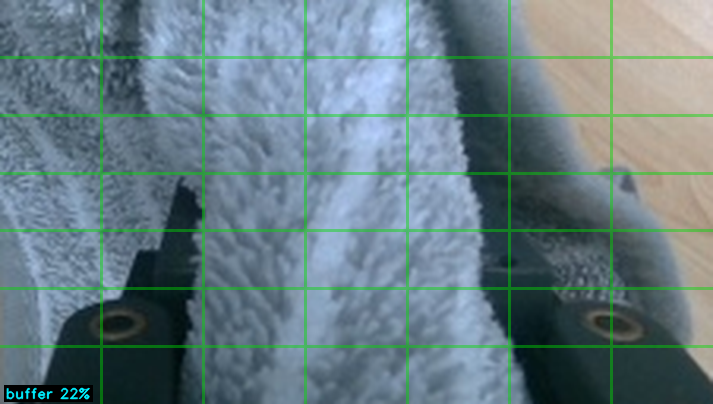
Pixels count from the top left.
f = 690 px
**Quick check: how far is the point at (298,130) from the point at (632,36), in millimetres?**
260 millimeters.

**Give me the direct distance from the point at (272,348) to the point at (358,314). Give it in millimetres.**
9 millimeters.

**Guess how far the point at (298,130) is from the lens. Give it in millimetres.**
75 millimeters.

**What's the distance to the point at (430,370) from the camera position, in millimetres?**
68 millimeters.

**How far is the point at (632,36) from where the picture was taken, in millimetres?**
298 millimeters.

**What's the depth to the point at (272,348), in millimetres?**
67 millimeters.

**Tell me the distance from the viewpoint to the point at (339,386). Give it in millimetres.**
66 millimeters.

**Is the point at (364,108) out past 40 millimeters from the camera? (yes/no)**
Yes.

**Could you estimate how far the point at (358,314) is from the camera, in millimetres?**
68 millimeters.

